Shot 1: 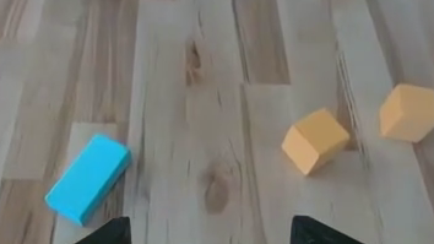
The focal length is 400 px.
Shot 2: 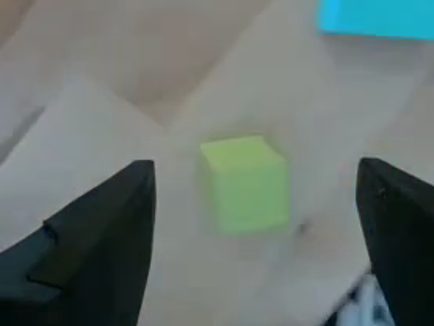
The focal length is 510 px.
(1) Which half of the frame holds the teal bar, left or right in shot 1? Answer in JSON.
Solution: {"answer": "left"}
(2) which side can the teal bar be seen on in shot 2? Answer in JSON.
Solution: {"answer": "right"}
